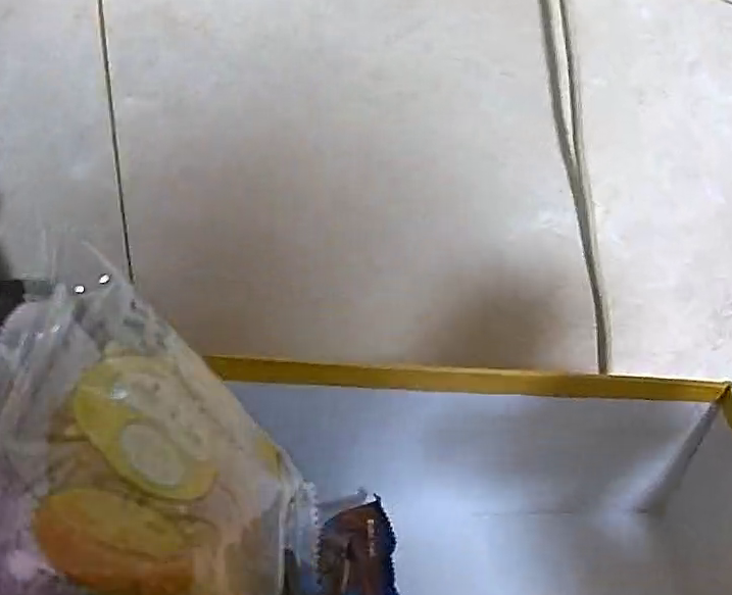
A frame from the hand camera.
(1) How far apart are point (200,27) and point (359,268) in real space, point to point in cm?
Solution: 18.6
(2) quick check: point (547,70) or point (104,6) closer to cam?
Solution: point (104,6)
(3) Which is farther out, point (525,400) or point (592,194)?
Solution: point (592,194)
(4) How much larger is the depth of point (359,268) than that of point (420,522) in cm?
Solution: 6.9
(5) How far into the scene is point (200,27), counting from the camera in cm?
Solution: 32.8
